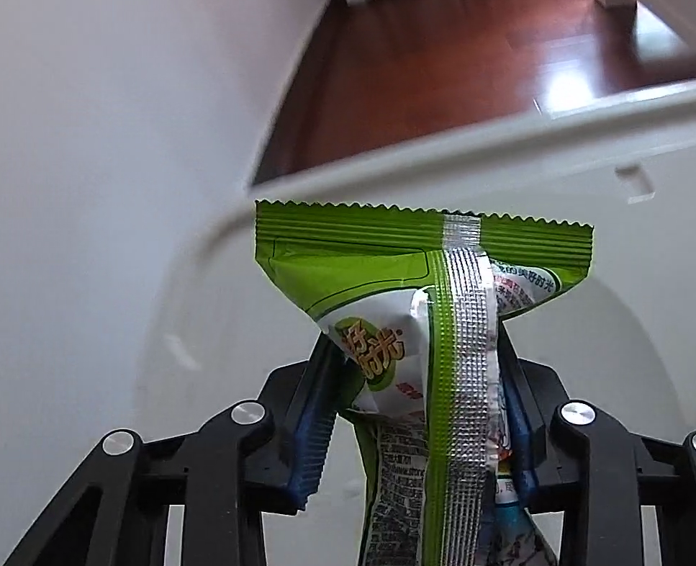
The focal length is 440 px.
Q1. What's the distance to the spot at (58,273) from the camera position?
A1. About 42.8 centimetres.

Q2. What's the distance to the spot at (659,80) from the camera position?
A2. About 75.3 centimetres.

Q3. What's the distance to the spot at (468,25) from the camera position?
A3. About 119.7 centimetres.

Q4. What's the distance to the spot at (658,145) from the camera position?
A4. About 23.6 centimetres.

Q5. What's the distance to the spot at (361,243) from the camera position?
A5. About 10.2 centimetres.

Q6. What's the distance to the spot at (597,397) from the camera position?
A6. About 17.8 centimetres.

